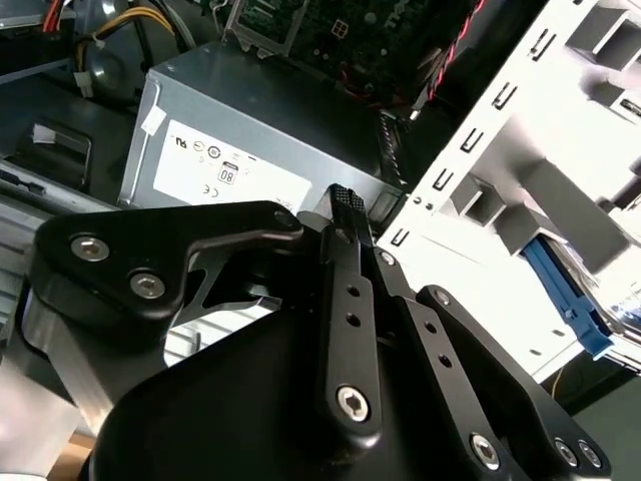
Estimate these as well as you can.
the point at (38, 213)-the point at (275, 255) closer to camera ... point at (275, 255)
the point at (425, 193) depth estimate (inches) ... 7.6
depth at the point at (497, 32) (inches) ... 6.4
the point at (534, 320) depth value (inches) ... 18.4
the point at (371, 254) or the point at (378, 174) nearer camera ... point at (371, 254)
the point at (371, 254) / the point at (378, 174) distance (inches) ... 3.7
